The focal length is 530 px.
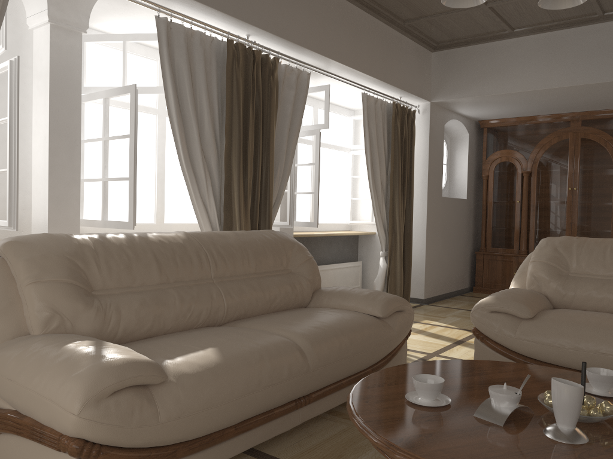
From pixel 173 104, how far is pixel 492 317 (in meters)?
2.33

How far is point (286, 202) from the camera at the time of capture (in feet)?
16.0

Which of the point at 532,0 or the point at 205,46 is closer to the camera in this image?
the point at 205,46

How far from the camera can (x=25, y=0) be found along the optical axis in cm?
318

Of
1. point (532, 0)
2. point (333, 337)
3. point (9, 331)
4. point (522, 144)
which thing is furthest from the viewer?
point (522, 144)

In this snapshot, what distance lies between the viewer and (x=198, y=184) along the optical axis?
3602 millimetres

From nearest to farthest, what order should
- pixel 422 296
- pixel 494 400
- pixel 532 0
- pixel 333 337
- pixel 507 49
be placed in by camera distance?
1. pixel 494 400
2. pixel 333 337
3. pixel 532 0
4. pixel 507 49
5. pixel 422 296

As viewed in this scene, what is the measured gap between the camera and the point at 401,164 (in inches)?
223

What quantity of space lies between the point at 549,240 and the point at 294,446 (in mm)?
2309

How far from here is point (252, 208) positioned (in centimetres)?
395

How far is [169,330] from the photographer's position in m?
2.37

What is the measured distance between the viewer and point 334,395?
2.54 m

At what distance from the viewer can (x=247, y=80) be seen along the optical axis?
380cm

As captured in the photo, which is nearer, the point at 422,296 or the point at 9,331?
the point at 9,331

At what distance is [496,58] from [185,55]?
3548 mm

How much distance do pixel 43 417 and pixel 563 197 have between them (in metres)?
6.36

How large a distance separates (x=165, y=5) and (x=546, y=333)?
300cm

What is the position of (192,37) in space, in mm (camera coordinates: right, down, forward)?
(-752, -1270, 3503)

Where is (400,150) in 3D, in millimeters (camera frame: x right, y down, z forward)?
(984, -833, 5576)

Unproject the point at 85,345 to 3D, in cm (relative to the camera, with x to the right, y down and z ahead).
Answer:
(-71, 38, 171)

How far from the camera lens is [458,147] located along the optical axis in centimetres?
705

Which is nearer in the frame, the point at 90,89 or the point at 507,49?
the point at 90,89

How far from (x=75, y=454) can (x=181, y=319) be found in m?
0.94
